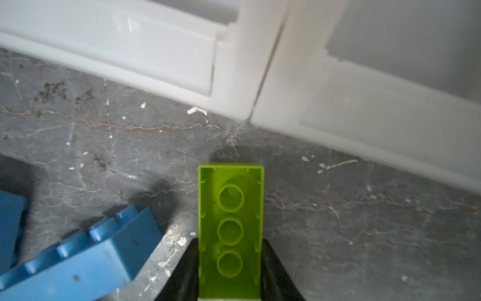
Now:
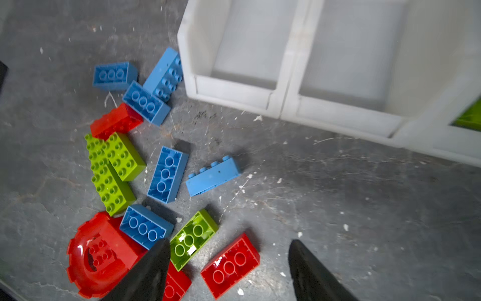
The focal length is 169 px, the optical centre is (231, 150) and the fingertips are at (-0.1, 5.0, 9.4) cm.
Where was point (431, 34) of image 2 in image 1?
out of view
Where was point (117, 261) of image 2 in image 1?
out of view
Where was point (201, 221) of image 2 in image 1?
out of view
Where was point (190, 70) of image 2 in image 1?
out of view
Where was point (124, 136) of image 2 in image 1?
out of view
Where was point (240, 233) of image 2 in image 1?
out of view
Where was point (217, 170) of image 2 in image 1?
[71, 275]
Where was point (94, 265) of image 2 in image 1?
out of view
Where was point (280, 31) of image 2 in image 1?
out of view
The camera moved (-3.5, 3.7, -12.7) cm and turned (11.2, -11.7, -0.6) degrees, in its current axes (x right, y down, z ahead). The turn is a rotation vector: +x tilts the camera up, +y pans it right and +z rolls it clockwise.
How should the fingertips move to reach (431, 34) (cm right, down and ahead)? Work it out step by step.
Same point in image 1: out of view, so can't triangulate
Depth ≈ 15.4 cm
Right of the camera ≈ 18.3 cm
Down from the camera ≈ -9.9 cm
From the fingertips = (right, down, depth) − fingertips = (18.3, -9.9, 15.4) − (-0.1, 5.0, 9.4) = (18.4, -14.9, 6.0) cm
Between the fingers? no
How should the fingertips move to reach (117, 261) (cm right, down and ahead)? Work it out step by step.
Same point in image 1: out of view, so can't triangulate
Depth ≈ 22.6 cm
Right of the camera ≈ -15.2 cm
Down from the camera ≈ 14.0 cm
From the fingertips = (right, down, depth) − fingertips = (-15.2, 14.0, 22.6) − (-0.1, 5.0, 9.4) = (-15.1, 9.0, 13.2) cm
Between the fingers? no
